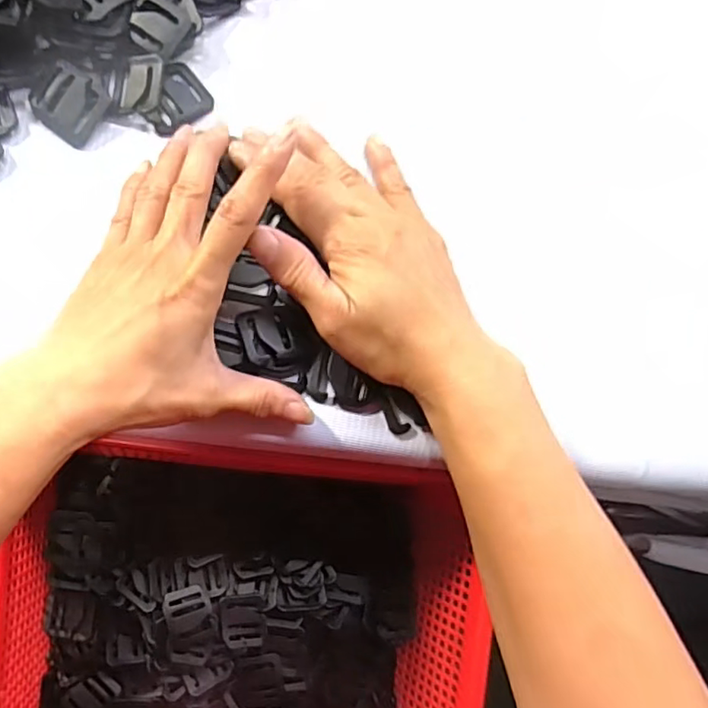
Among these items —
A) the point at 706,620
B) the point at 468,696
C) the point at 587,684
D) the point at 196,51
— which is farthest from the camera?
the point at 706,620

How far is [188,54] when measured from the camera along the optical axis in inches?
12.94

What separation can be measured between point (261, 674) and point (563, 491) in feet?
0.78

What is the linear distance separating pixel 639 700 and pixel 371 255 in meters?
0.21

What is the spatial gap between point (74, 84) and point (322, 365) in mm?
186

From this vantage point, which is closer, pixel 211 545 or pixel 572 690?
pixel 572 690

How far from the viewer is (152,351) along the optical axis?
0.794 ft

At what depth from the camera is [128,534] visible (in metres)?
0.36

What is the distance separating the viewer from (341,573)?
39.7 cm

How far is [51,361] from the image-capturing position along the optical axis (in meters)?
0.22

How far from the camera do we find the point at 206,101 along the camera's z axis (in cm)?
32.7

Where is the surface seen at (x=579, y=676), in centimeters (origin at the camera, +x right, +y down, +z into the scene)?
(9.0, 13.3, 24.6)

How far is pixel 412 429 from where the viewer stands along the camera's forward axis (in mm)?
315

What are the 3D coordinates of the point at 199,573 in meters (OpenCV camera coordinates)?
(-0.102, 0.146, 0.362)

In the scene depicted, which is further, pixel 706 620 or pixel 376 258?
pixel 706 620

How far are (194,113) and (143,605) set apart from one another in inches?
11.38

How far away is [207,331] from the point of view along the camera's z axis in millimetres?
267

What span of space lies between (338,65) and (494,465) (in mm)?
414

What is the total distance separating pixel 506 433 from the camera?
0.894 feet

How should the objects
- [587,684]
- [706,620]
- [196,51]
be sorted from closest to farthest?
[587,684] < [196,51] < [706,620]

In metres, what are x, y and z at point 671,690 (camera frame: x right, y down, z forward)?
(0.124, 0.136, 0.247)

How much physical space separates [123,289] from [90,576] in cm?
20.6

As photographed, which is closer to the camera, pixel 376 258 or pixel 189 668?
pixel 376 258
